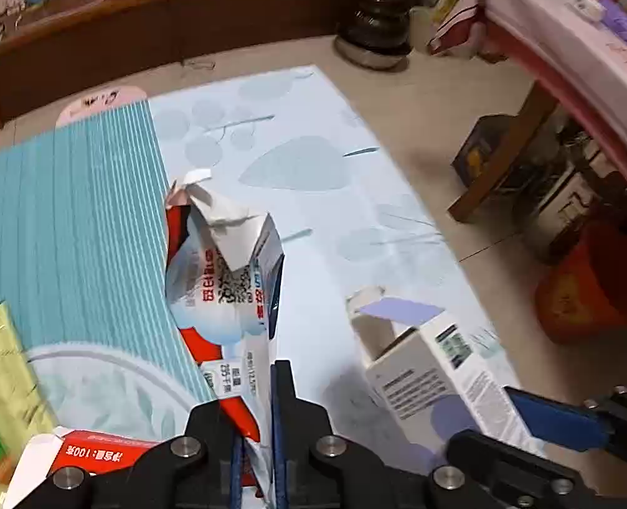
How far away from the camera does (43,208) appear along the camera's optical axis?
0.795 feet

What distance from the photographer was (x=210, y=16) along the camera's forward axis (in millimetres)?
1263

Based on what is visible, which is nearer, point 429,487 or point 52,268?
point 429,487

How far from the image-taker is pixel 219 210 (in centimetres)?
9.6

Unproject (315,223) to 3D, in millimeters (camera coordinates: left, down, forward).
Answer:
(-2, -22, 269)

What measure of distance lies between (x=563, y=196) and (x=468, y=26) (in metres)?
0.596

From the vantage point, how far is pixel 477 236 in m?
1.154

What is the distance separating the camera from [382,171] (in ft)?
0.997

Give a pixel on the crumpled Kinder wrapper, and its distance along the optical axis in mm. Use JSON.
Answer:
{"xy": [227, 275], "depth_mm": 100}

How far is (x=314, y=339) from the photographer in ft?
0.745

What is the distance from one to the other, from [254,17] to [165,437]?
1.614 meters

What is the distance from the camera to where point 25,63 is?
0.979 meters

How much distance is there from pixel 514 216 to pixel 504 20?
73.9 centimetres

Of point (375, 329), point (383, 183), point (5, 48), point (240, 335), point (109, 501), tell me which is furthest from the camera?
point (5, 48)

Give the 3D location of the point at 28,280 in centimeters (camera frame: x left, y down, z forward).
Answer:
(19.7, 1.7, 21.2)

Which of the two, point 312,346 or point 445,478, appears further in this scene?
point 312,346

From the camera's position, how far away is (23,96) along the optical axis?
1.084 m

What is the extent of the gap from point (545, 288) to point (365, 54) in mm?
1147
